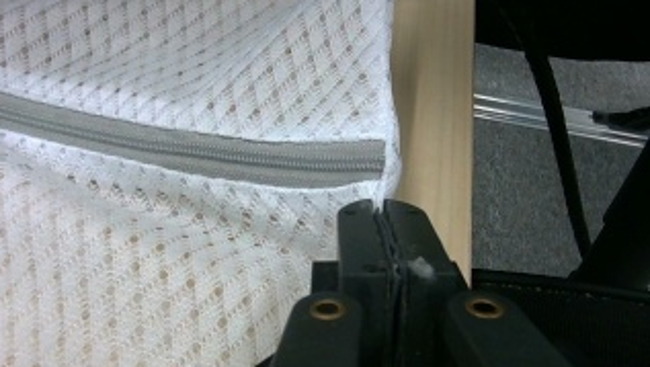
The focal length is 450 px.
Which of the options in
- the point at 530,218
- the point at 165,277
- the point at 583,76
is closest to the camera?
the point at 165,277

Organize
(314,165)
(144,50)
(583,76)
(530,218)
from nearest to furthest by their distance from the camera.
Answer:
(314,165)
(144,50)
(530,218)
(583,76)

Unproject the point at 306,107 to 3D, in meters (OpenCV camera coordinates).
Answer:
(-0.006, -0.025, 0.152)

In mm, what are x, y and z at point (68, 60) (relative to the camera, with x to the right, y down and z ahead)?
(-101, -49, 182)

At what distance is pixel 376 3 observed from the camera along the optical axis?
6.54 inches

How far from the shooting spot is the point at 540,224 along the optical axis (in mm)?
1033

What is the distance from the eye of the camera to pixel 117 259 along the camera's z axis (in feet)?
0.383

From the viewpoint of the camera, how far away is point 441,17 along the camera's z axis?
21.6 centimetres

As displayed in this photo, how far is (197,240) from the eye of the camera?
0.121 metres

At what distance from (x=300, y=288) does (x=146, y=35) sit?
134 mm

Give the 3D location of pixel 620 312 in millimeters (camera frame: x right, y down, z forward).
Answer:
(180, 78, 259)

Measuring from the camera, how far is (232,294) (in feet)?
0.345

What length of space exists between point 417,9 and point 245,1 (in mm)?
84

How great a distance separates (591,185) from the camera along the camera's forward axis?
3.942 feet

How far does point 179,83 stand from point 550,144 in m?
1.234

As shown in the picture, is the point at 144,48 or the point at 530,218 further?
the point at 530,218

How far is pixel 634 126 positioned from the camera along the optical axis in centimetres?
136.3

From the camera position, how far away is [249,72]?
0.529 feet

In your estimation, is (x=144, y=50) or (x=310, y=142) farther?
(x=144, y=50)

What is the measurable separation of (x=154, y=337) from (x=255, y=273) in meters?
0.027

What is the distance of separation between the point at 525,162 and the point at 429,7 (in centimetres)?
104.7

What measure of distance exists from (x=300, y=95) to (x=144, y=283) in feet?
0.260

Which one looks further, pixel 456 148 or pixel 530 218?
pixel 530 218
